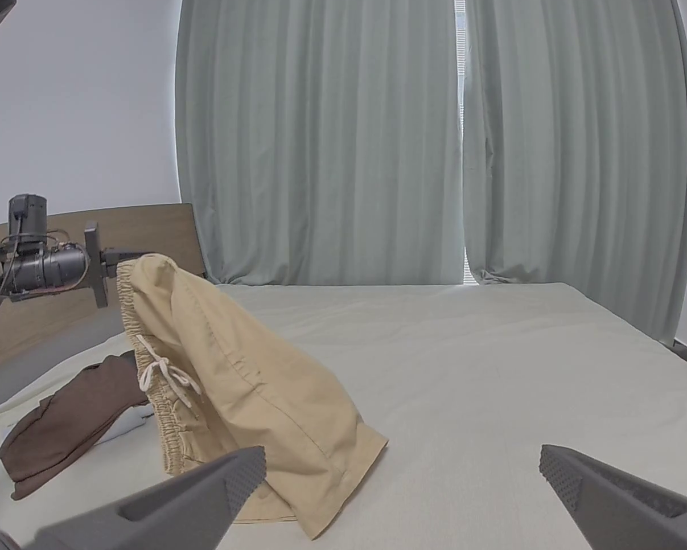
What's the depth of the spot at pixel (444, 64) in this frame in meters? 1.170
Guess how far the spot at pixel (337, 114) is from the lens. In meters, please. 1.341
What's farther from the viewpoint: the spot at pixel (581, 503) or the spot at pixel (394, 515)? spot at pixel (394, 515)
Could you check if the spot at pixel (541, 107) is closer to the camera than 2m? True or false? true
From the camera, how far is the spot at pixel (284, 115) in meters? 1.390
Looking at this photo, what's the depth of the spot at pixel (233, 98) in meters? 1.441
